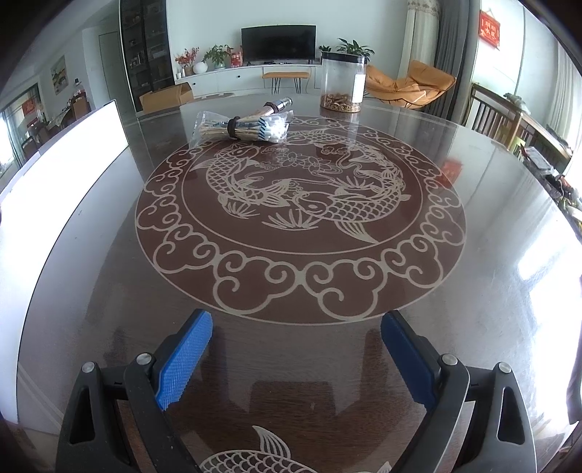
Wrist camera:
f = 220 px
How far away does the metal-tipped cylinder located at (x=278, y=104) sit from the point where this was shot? Approx. 32.5 cm
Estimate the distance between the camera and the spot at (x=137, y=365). Approx. 6.0 cm
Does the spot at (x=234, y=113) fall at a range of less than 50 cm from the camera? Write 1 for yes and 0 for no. 1
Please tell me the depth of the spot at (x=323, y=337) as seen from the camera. Approx. 12.1 cm
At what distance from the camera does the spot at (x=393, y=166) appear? Approx. 23.9 cm
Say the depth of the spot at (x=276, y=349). Approx. 11.6 cm
